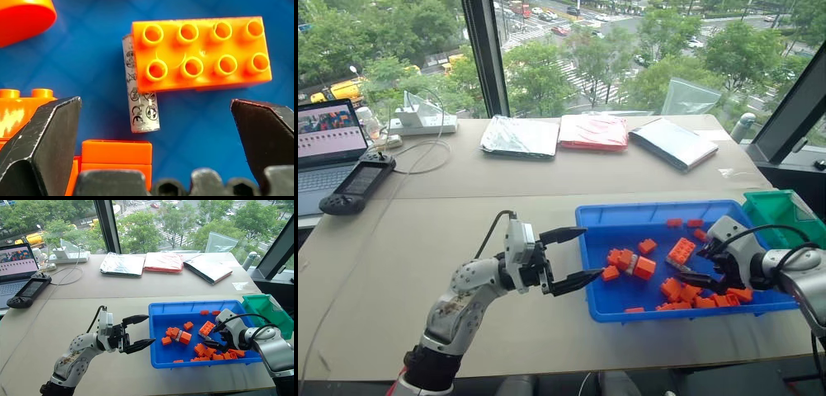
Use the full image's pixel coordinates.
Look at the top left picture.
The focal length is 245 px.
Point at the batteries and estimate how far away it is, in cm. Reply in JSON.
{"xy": [141, 101], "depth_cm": 10.4}
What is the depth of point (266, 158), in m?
0.079
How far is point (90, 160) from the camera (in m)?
0.105
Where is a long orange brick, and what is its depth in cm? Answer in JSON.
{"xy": [200, 55], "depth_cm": 10.0}
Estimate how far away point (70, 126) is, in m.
0.089
